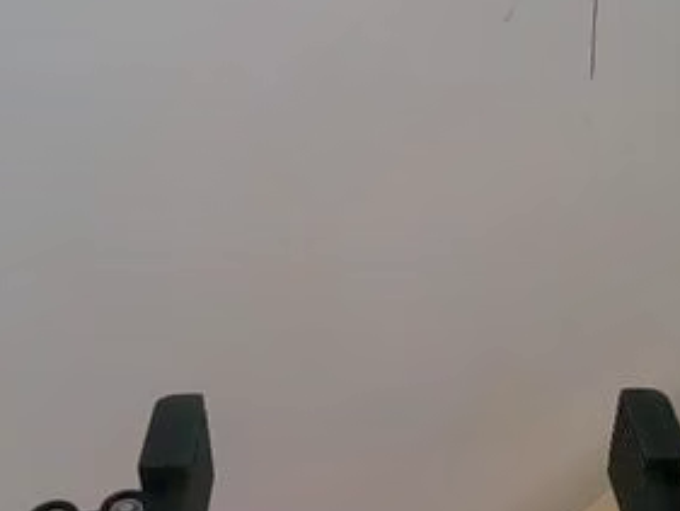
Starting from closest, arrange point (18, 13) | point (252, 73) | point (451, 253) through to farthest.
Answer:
point (18, 13) → point (252, 73) → point (451, 253)

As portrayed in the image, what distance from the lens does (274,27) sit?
1.342ft

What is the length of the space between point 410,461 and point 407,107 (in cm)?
18.9

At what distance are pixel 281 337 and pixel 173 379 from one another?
0.058m

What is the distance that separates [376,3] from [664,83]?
0.249 m

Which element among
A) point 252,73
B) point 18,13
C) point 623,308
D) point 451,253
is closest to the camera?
point 18,13

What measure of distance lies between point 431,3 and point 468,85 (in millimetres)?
48

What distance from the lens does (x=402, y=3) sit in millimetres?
453

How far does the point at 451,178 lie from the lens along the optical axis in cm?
49.5

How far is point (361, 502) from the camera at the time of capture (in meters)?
0.494

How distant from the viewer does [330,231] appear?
0.449 metres

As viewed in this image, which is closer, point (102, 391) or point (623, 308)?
point (102, 391)

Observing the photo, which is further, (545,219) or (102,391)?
(545,219)

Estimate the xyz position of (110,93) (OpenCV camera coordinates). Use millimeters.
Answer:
(-85, -60, 367)

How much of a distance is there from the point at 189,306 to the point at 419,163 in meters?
0.142

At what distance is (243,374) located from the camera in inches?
16.96

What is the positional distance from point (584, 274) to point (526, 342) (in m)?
0.062

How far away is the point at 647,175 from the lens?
61.0cm

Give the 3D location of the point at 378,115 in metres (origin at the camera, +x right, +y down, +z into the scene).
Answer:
(0.019, -0.066, 0.455)

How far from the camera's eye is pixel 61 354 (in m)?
0.372

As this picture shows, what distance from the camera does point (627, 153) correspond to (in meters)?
0.592

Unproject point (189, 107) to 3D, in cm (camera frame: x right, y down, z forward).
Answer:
(-5.9, -5.8, 39.0)

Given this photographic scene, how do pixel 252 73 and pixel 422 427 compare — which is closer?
pixel 252 73
